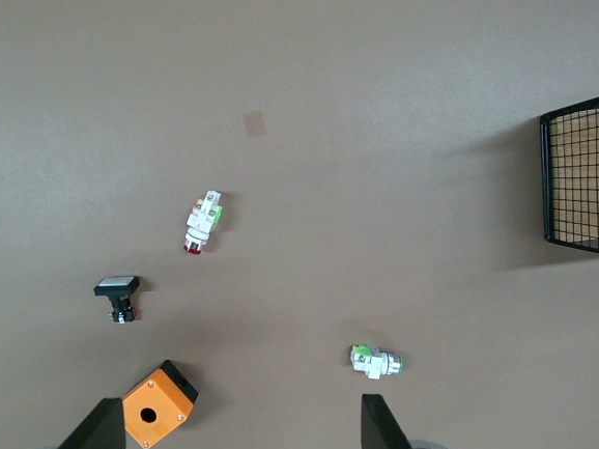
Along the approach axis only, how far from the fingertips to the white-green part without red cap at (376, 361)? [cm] 33.9
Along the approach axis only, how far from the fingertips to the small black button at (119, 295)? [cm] 35.8
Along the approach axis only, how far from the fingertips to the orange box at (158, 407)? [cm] 33.7
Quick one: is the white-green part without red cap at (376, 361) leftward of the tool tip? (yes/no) No.
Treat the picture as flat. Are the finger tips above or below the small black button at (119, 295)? Below.
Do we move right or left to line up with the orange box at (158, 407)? left
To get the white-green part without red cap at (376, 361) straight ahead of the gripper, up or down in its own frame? down
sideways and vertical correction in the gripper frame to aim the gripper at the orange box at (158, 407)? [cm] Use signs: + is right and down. [-13.5, 16.6]
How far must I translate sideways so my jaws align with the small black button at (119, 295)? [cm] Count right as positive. -18.7
